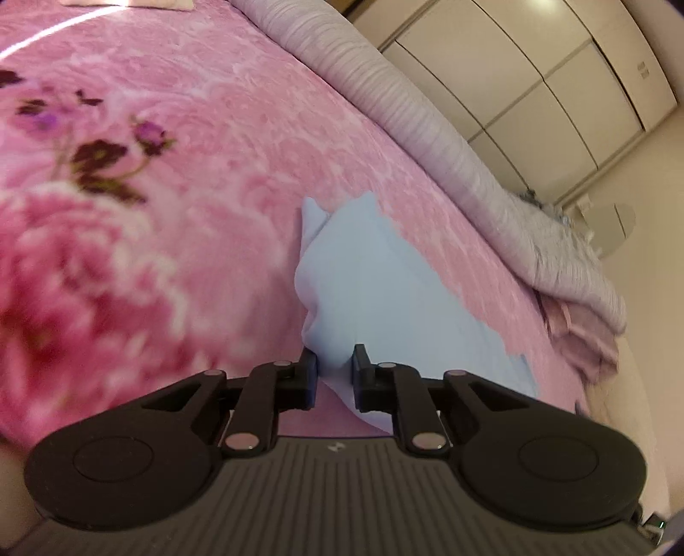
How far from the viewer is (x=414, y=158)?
0.773 metres

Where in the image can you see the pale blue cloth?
(368, 274)

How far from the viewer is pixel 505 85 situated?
1737 mm

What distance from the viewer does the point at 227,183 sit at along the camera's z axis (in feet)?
0.822

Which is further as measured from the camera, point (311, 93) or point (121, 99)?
point (311, 93)

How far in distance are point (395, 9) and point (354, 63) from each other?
161.0cm

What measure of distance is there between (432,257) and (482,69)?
6.708 ft

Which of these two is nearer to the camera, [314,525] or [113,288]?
[314,525]

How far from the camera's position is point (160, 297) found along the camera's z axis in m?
0.154

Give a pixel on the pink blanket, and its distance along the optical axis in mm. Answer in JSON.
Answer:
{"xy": [193, 107], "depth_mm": 275}

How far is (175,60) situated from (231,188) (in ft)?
0.795

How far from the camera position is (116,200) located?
159mm

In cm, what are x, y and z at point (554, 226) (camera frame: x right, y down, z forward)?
(99.2, -21.6, 118.6)

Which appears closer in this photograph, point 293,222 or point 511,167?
point 293,222

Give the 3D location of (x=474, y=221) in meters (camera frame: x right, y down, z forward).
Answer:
(0.392, -0.147, 0.833)

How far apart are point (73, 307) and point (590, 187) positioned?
2.917 metres

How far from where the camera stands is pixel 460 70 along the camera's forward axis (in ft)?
5.809

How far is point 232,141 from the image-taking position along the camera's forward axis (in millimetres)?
291

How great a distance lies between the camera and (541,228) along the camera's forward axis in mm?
1100
